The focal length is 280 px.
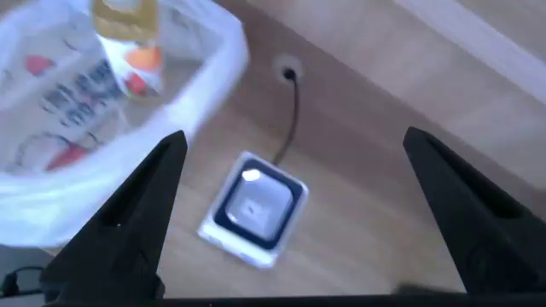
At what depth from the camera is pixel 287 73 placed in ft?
1.48

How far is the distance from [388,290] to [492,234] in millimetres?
380

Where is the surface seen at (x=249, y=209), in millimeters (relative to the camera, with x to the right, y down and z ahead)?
(-30, 77, 371)

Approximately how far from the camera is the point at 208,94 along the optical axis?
0.38 m

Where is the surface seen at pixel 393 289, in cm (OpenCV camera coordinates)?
(17.5, 19.8, 39.5)

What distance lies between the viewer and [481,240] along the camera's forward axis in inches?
3.06

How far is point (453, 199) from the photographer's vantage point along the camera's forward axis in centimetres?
8.9

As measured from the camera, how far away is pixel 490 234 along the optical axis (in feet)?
0.24

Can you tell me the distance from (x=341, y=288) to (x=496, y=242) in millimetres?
343

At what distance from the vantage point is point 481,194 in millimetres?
85

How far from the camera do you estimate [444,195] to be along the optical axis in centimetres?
9.4

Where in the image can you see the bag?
[101, 94]

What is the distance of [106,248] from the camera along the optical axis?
69 millimetres
